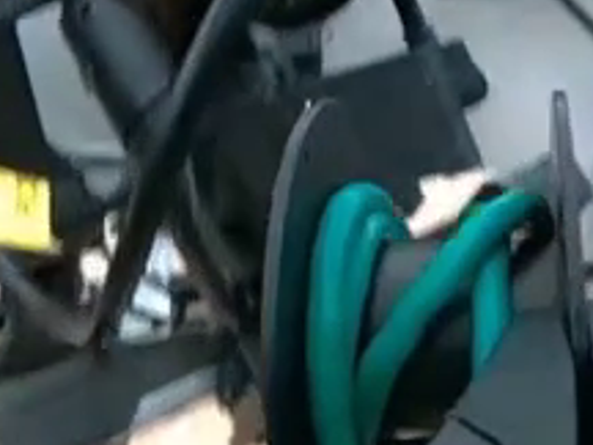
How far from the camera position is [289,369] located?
114 millimetres

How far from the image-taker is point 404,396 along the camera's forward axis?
11.6 centimetres

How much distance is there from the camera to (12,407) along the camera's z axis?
216 mm

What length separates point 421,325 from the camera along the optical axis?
113 mm

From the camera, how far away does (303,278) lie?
0.12m

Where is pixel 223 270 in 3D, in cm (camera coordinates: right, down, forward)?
(-1.7, 1.2, 24.1)

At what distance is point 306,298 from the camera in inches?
4.63

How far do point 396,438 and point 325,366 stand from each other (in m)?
0.01

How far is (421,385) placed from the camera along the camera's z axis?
116 mm

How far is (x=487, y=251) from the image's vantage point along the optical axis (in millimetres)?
114

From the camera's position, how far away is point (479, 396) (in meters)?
0.08

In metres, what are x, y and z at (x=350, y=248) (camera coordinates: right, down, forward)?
(0.007, 0.003, 0.117)

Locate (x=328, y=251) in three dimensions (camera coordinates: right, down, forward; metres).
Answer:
(0.005, 0.004, 0.116)
